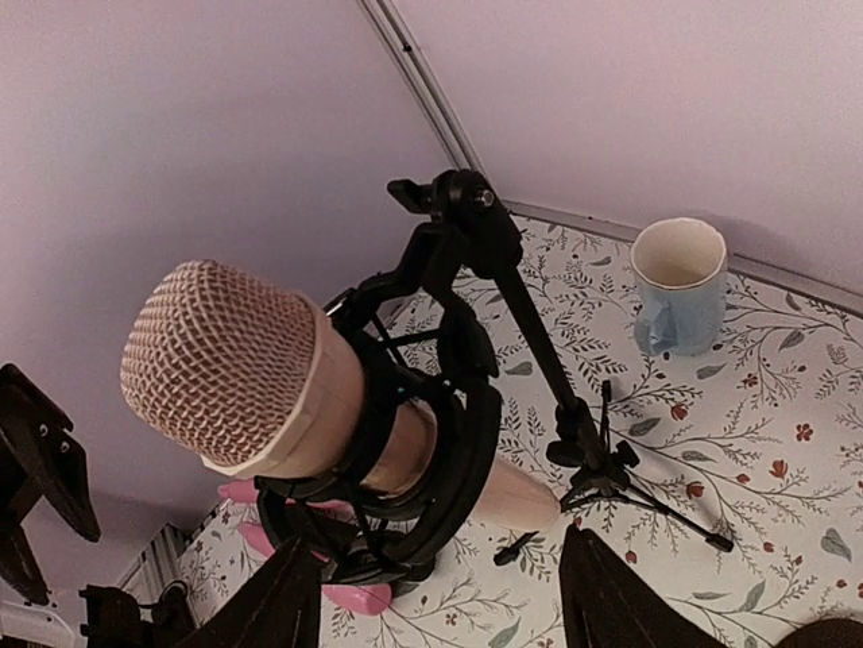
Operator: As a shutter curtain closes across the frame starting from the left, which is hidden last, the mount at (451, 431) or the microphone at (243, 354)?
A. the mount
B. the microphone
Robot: A. the mount
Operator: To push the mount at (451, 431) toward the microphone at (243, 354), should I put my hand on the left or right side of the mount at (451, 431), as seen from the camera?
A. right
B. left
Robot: A. right
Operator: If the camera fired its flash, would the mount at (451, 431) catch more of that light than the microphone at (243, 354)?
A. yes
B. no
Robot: B. no
